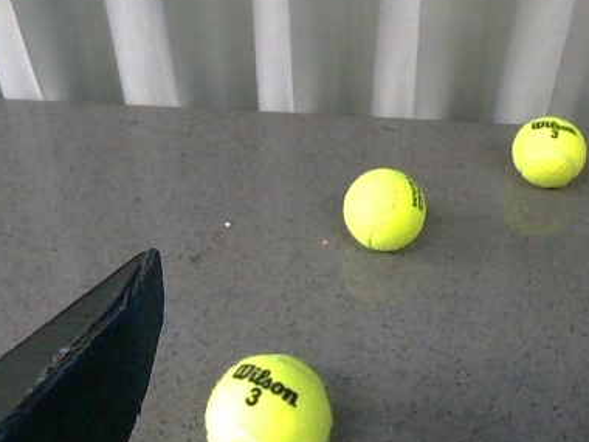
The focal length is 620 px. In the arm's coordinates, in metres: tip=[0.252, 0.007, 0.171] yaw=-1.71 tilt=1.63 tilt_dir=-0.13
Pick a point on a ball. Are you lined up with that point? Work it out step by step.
Ball: at (267, 421)
Where the gripper would land if lowered straight down: below the image
Gap right in the image ≈ -0.047 m
Gap up in the image ≈ 0.137 m
Image right, in the arm's axes = (cos(yaw), sin(yaw)) = (cos(-1.71), sin(-1.71)) = (-0.139, -0.990)
Image up, in the arm's axes = (-sin(yaw), cos(yaw)) = (0.990, -0.139)
Move = gap right * image right + gap up * image up = -0.047 * (-0.139, -0.990) + 0.137 * (0.990, -0.139) = (0.142, 0.027) m
Target = tip + move = (0.252, 0.007) + (0.142, 0.027) = (0.394, 0.034) m
Distance to move = sqrt(0.142^2 + 0.027^2) = 0.145 m
Lined up (within 0.02 m)? 0.145 >= 0.02, so no
